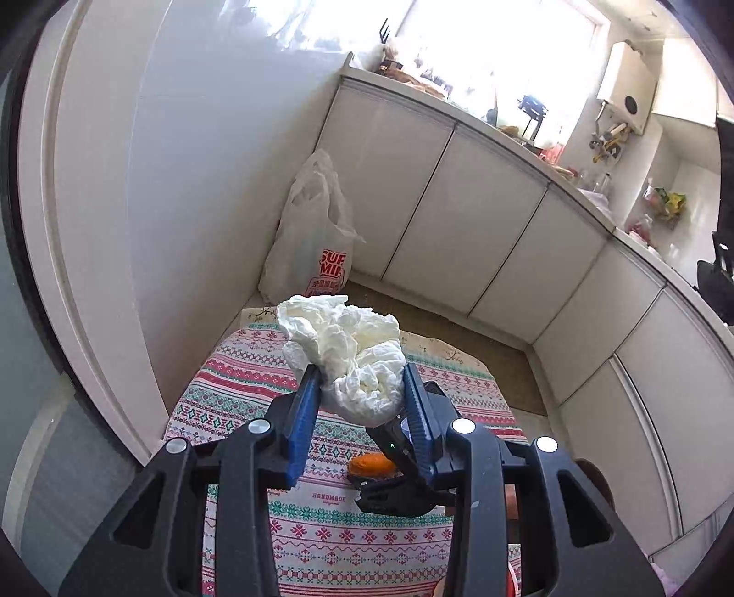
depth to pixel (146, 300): 13 inches
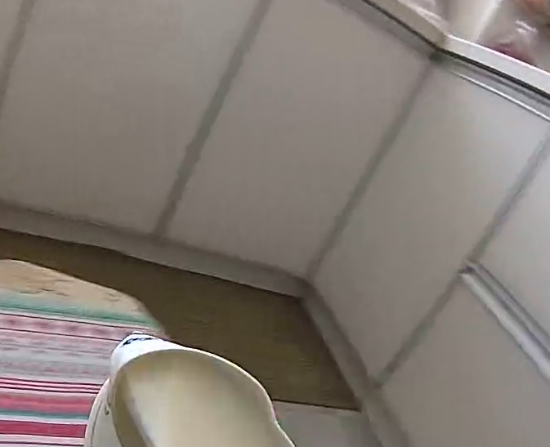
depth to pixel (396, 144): 45 inches
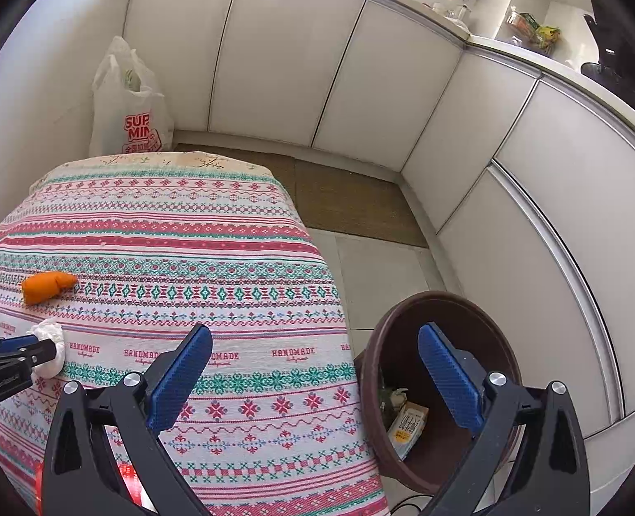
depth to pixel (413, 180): 37 inches
